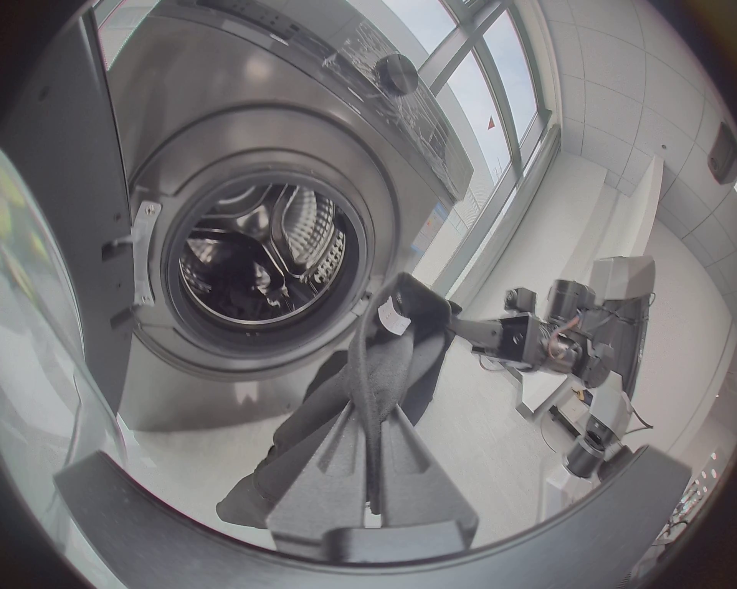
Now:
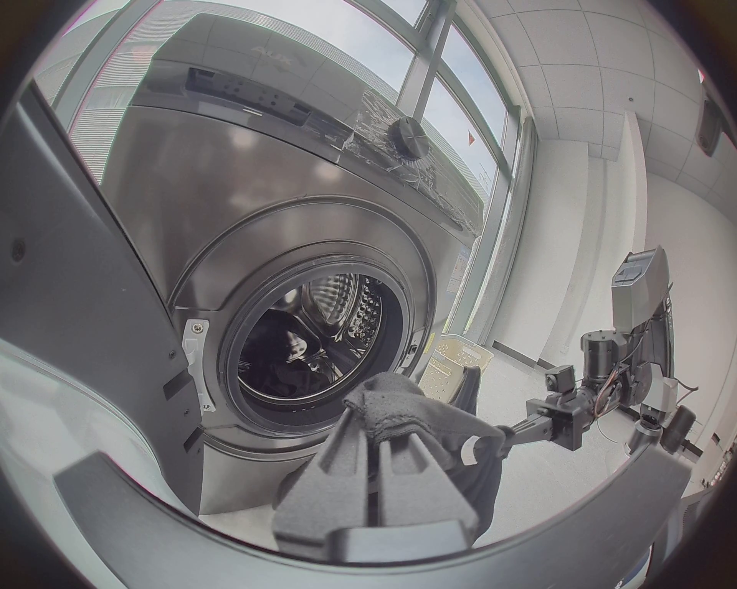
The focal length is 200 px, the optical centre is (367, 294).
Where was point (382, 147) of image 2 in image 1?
[365, 73]
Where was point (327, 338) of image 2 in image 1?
[292, 277]
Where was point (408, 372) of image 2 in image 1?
[361, 320]
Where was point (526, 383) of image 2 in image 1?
[483, 374]
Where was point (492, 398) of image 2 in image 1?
[446, 378]
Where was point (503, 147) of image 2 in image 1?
[522, 144]
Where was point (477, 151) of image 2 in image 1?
[495, 139]
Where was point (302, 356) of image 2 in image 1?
[263, 289]
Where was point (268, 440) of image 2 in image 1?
[203, 354]
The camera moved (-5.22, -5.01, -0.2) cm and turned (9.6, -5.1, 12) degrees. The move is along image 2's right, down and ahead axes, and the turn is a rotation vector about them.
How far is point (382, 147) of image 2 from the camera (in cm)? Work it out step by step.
Same point in image 1: (365, 73)
Lens distortion: too large to triangulate
Estimated depth ≈ 19.6 cm
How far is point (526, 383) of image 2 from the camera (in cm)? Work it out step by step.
Same point in image 1: (483, 374)
Lens distortion: too large to triangulate
Estimated depth ≈ 141.4 cm
